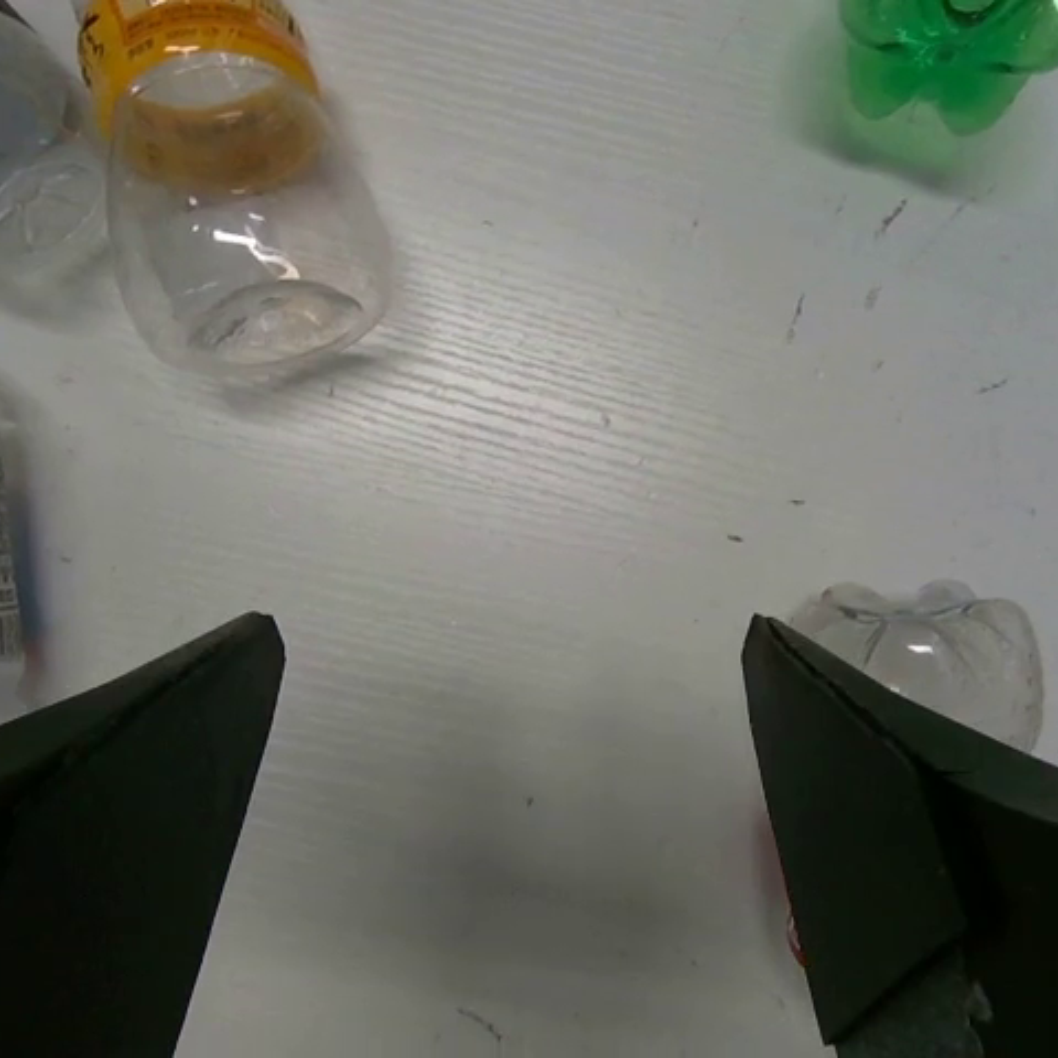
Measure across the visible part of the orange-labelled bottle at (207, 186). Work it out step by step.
Physical size ~ 7.0 cm
Opposite edges: (109, 204), (354, 160)
Apparent size = sqrt((354 - 109)**2 + (204 - 160)**2) = 249 px
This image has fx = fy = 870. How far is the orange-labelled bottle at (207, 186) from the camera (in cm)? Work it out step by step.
Depth = focal length * physical size / apparent size = 870 * 7.0 / 249 = 24.5 cm
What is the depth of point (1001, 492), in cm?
26.2
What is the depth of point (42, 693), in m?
0.25
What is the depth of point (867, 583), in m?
0.26
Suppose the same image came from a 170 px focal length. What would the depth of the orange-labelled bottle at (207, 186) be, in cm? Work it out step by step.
Depth = focal length * physical size / apparent size = 170 * 7.0 / 249 = 4.8 cm
